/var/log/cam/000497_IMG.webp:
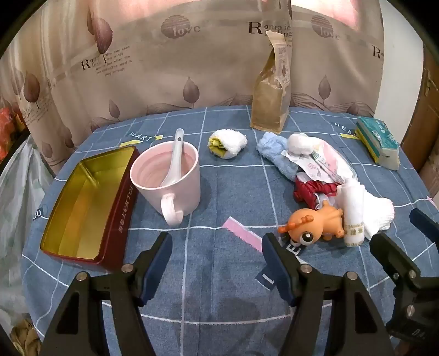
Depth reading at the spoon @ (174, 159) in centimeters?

23.9cm.

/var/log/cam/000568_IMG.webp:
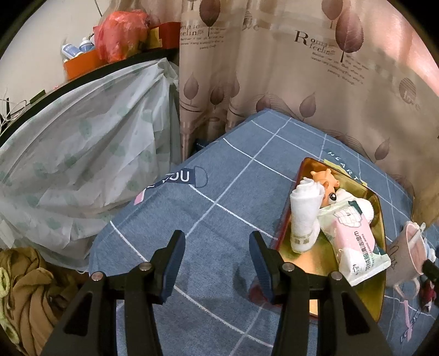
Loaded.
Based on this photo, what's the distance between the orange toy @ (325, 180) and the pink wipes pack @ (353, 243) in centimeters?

The distance is about 10.7cm.

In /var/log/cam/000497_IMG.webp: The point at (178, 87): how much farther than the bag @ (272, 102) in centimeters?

About 13.1cm.

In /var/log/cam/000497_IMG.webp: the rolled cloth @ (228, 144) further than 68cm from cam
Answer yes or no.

no

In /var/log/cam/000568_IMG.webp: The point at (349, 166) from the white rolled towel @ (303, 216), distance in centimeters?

That's roughly 31.5cm.

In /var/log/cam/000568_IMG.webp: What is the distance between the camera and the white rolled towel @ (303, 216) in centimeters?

Around 15.6cm.

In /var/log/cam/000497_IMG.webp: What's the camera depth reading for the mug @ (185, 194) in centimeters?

20.6cm.

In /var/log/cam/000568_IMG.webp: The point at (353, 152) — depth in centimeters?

The camera is 37.4cm from the point at (353, 152).

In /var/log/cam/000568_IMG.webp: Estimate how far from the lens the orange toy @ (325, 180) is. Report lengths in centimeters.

It's 21.7cm away.

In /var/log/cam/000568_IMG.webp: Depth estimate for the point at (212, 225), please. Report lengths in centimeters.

Around 21.8cm.

